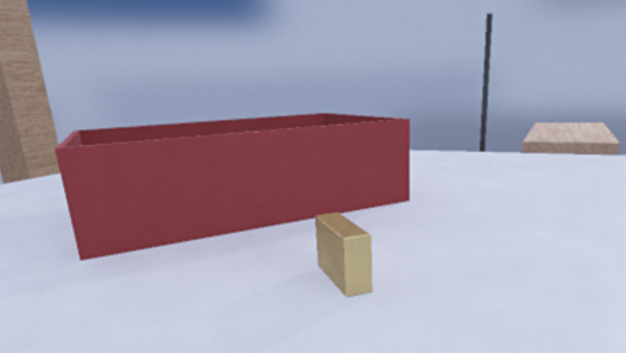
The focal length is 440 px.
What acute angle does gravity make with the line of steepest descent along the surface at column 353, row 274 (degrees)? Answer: 0°
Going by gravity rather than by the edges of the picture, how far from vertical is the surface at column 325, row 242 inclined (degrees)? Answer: 0°
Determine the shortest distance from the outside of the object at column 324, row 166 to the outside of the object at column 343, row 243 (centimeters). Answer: 10.9 cm
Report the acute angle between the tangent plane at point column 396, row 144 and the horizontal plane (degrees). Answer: 90°
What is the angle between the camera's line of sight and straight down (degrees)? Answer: 79°
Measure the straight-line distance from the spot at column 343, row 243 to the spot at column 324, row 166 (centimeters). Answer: 17.5 cm
